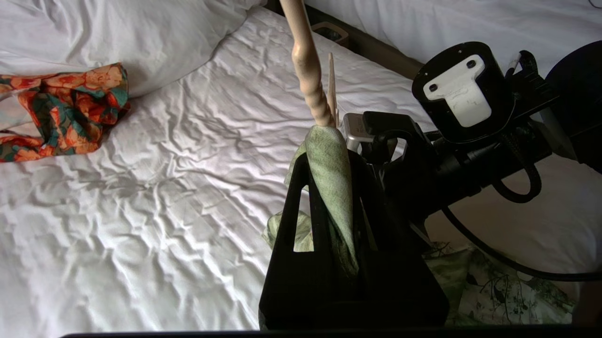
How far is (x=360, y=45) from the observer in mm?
1641

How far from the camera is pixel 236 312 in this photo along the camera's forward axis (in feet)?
1.609

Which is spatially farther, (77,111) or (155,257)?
(77,111)

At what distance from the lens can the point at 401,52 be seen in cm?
144.2

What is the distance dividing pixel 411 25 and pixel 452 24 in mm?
172

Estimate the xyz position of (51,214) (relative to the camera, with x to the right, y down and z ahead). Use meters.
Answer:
(-0.530, 0.081, 0.642)

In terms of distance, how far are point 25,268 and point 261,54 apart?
2.572ft

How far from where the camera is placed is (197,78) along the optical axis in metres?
0.925

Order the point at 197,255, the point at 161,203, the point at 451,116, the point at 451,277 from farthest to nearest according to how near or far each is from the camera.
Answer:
1. the point at 161,203
2. the point at 197,255
3. the point at 451,277
4. the point at 451,116

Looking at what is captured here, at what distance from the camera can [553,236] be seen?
0.502 metres

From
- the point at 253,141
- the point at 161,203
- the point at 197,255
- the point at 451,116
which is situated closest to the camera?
the point at 451,116

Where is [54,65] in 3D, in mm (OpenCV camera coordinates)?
(-642, -291, 786)

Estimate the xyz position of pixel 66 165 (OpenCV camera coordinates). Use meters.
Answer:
(-0.571, -0.025, 0.738)

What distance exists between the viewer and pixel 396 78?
80.9cm

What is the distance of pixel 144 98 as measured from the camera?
88.4cm

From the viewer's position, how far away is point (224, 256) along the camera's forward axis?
554 millimetres

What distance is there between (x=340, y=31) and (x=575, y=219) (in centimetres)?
141.1

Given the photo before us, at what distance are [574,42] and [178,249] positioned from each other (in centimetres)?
121.7

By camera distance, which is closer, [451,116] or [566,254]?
[451,116]

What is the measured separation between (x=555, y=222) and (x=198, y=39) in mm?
993

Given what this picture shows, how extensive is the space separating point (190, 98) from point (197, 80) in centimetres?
8.4

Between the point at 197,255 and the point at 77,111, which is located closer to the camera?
the point at 197,255

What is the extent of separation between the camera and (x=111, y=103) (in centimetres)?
78.0
